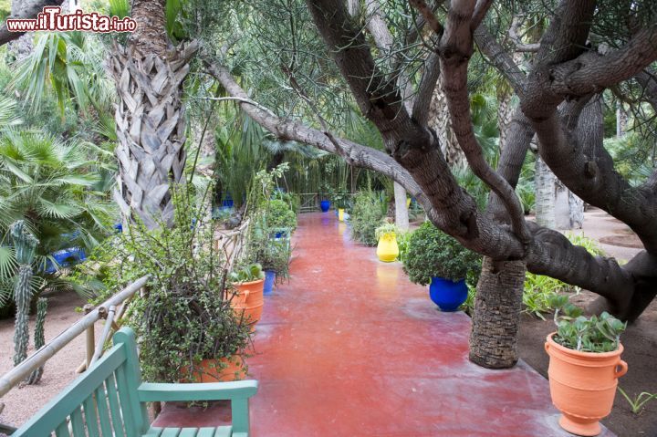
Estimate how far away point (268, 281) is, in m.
6.32
